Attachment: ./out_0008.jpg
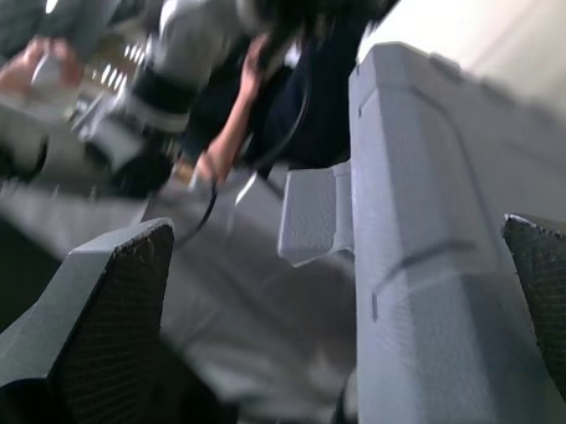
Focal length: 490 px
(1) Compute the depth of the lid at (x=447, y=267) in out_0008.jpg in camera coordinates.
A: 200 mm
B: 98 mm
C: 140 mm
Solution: B
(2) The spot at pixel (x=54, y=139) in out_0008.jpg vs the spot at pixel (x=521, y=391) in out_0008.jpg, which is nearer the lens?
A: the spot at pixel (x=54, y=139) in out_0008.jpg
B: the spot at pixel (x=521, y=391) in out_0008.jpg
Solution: B
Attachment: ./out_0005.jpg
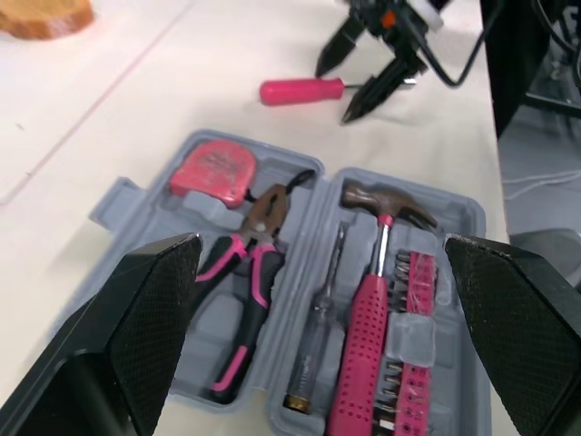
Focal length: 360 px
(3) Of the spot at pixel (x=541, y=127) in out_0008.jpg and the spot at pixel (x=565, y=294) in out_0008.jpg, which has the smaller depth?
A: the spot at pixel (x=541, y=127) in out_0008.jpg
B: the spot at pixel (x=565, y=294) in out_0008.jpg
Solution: B
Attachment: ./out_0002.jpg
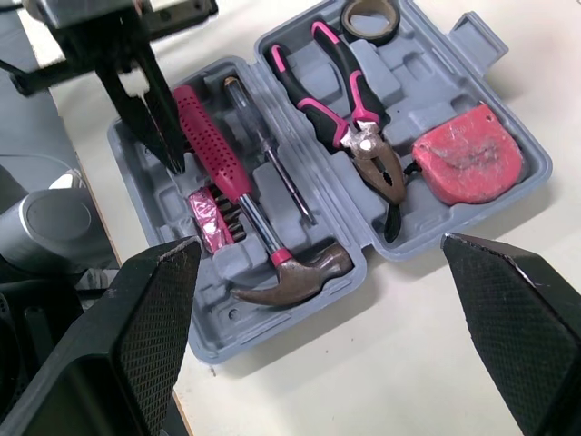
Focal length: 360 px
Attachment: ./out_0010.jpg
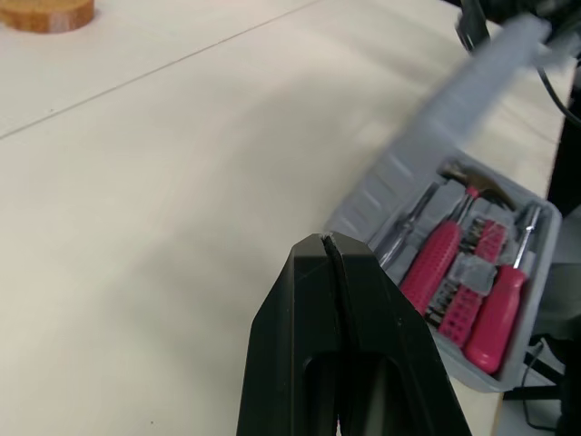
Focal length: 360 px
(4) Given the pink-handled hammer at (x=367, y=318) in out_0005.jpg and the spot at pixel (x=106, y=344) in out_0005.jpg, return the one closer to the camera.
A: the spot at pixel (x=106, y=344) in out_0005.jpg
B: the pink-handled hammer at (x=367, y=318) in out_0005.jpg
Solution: A
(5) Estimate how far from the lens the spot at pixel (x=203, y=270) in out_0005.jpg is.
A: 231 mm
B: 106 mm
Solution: A
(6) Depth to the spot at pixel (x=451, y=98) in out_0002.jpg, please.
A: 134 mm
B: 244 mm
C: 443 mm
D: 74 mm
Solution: B
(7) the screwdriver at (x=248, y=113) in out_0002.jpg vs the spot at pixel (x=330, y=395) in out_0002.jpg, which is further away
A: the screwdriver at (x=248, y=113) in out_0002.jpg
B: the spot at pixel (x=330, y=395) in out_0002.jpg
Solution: A
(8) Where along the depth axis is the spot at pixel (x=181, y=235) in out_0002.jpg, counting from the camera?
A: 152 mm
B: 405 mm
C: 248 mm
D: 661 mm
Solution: C
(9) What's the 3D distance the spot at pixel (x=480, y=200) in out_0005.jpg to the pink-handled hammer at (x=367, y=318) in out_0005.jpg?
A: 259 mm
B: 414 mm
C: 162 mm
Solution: C
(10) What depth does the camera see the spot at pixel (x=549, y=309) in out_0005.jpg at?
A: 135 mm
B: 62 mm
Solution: B
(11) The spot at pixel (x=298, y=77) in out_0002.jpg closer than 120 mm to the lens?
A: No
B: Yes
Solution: A
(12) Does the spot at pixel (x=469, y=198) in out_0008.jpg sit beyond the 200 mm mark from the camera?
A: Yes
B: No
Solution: B
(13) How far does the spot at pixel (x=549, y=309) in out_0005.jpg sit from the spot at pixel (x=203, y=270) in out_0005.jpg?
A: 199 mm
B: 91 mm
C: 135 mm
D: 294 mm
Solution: A
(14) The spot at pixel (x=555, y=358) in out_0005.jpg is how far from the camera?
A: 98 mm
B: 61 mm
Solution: B
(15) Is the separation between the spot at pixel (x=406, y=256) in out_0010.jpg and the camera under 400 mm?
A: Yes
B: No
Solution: A
